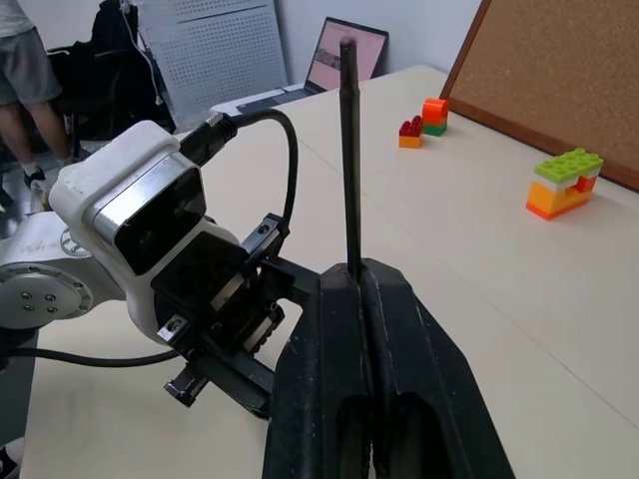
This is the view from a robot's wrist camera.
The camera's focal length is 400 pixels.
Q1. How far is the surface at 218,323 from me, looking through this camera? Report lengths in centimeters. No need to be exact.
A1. 19

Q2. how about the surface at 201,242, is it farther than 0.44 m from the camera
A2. Nope

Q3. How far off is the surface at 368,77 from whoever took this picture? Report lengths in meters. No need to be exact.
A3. 1.04

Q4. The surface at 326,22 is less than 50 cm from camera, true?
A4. Nope

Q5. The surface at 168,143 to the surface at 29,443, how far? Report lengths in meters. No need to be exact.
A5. 0.29

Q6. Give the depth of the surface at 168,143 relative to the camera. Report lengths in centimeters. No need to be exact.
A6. 15

